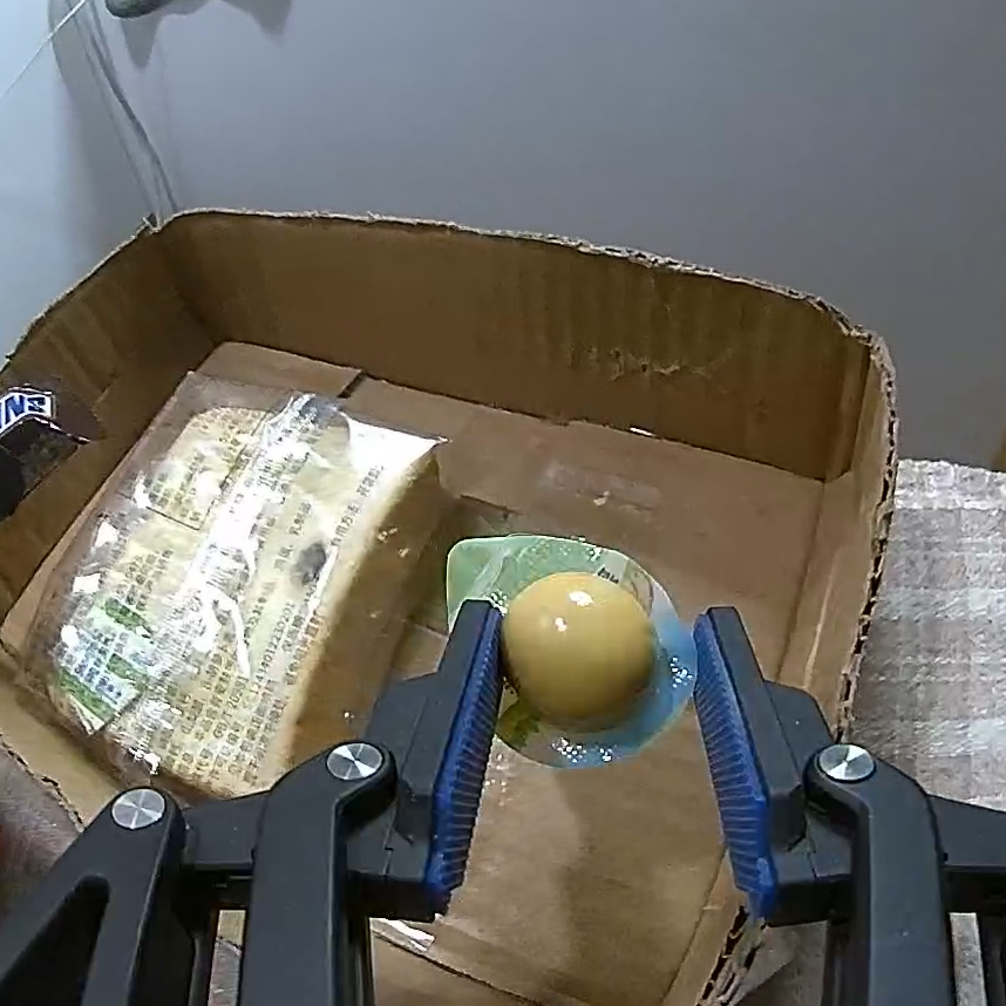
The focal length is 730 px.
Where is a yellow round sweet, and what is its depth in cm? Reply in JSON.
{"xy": [576, 634], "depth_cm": 10.9}
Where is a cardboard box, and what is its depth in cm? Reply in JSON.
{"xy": [700, 423], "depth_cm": 20.3}
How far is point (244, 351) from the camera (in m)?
0.263
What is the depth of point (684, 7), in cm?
47.1
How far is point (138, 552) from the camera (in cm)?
15.9
